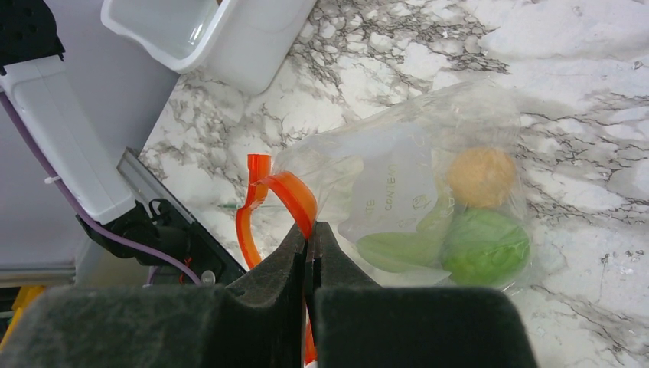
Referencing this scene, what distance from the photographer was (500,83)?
1.154 feet

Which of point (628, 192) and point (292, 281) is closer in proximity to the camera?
point (292, 281)

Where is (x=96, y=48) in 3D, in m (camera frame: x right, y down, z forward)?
(-0.401, -0.239, 0.570)

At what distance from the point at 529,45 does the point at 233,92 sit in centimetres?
43.1

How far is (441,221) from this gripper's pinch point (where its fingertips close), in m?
0.164

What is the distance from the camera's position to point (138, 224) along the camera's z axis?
0.446 m

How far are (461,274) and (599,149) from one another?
0.567ft

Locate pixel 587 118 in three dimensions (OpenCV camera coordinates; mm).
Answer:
(244, -64, 308)

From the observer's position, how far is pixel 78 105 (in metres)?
0.370

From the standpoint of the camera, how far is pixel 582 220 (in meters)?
0.295

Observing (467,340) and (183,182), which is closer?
(467,340)

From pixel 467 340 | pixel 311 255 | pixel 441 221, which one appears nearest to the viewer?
pixel 467 340

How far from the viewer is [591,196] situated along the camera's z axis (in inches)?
11.61

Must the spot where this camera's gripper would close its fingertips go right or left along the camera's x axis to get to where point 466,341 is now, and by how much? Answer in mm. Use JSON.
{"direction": "right", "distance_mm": 20}

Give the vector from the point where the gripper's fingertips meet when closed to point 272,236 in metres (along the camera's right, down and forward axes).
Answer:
(-0.070, 0.052, 0.314)

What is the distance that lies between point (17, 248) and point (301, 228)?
0.787m

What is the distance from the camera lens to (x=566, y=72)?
1.060 ft

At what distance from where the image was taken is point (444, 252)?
0.286 m

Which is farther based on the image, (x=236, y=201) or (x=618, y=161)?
(x=236, y=201)

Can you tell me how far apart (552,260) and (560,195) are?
0.060 meters

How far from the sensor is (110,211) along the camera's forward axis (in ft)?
1.360

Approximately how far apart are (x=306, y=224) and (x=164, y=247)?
0.437 m

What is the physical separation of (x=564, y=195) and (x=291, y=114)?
348mm

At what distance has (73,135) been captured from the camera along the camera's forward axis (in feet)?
1.215

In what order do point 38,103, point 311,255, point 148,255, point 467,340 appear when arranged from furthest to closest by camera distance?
point 148,255, point 38,103, point 311,255, point 467,340

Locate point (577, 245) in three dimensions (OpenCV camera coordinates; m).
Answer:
(0.224, 0.053, 0.293)

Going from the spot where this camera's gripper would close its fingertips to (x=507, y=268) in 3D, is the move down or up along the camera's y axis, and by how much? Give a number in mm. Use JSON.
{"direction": "down", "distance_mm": 50}
